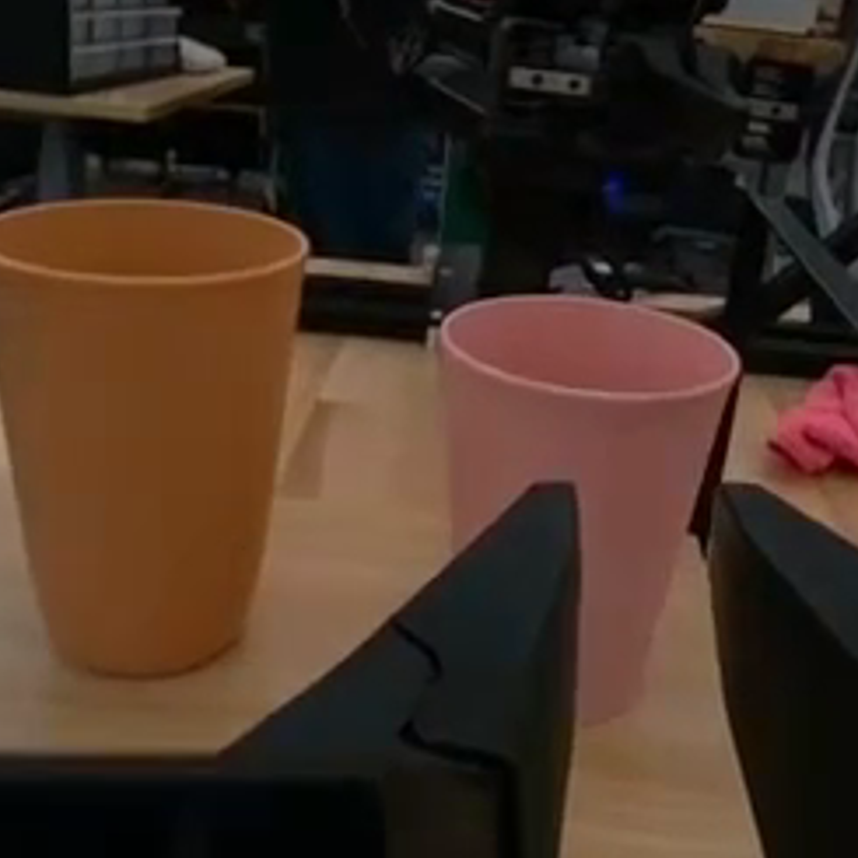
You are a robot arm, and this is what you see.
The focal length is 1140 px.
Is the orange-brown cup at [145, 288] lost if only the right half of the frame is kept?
yes
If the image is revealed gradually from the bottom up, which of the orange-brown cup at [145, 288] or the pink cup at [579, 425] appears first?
the pink cup
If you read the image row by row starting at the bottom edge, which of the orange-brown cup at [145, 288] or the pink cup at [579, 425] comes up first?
the pink cup
